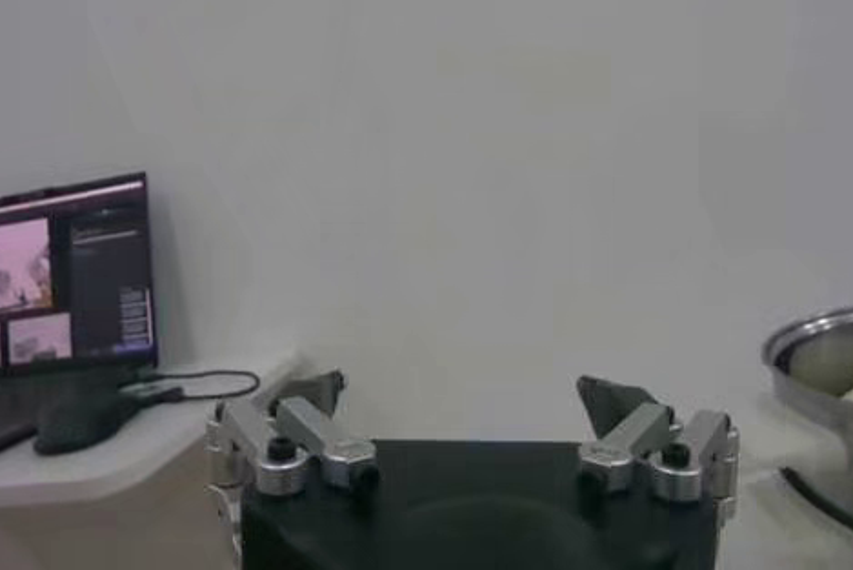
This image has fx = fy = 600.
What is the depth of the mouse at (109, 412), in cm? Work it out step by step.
Real size ≈ 13.7 cm
Edges: (36, 437), (180, 389)
Size in pixels = sqrt((180 - 36)^2 + (437 - 389)^2) = 152 px
Distance from the camera = focal length * real size / size in pixels = 600 * 13.7 / 152 = 54.1 cm
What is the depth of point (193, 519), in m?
0.832
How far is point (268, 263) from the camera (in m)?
0.794
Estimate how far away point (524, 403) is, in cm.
73.2
